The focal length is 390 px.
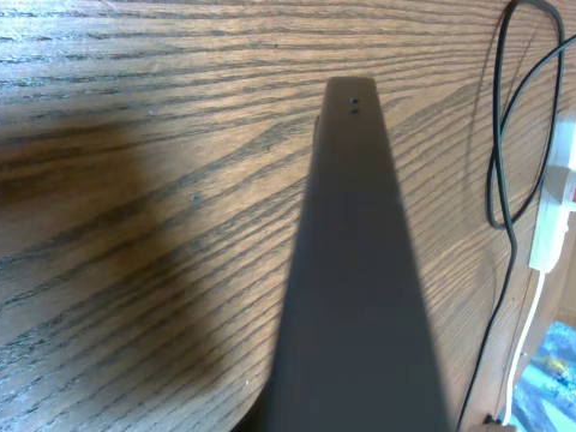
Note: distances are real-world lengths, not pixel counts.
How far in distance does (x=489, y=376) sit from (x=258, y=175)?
1.624 feet

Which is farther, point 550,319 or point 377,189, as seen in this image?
point 550,319

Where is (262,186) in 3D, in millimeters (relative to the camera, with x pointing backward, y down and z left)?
(-151, -11, 10)

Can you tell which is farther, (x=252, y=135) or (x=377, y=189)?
(x=252, y=135)

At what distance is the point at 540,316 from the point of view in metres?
0.670

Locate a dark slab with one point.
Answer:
(349,264)

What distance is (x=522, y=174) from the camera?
0.379 metres

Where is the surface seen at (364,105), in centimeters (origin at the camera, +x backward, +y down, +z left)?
(-9.1, -2.6, -1.8)

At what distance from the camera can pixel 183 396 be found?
5.92 inches

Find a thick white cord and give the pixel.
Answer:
[520,347]

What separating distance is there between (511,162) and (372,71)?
23.8 centimetres

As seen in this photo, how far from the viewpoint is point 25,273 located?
0.105 m

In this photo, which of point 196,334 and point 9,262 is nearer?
point 9,262

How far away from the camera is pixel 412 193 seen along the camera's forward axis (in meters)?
0.231

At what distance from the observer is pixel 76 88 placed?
0.336 ft

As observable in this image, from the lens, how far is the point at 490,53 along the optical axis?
25.8 centimetres

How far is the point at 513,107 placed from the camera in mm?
297

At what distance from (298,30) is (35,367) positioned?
136 millimetres

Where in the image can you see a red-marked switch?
[575,191]

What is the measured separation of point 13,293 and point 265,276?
0.085 metres
